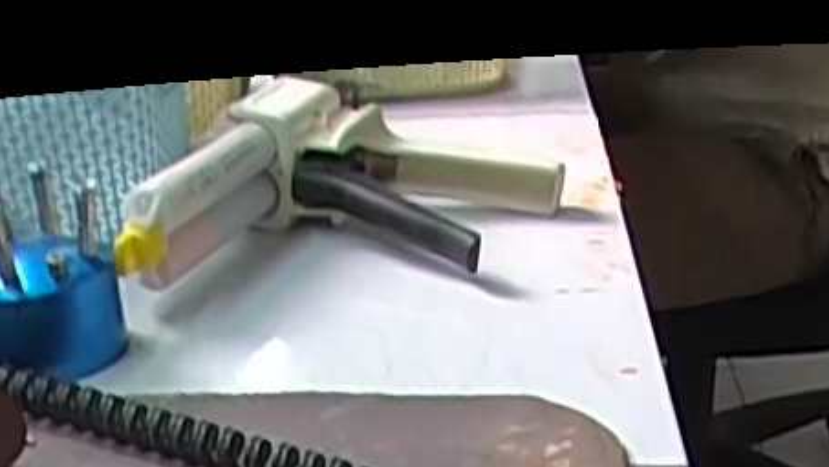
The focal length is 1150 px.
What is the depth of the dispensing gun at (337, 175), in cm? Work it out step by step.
Edge pixels: (123, 201), (565, 173)
True span ≈ 19.5 cm
Span in pixels = √((565 − 123)² + (201 − 173)²) = 443 px
Distance from the camera = focal length × true span ÷ span in pixels = 1150 × 19.5 ÷ 443 = 50.6 cm
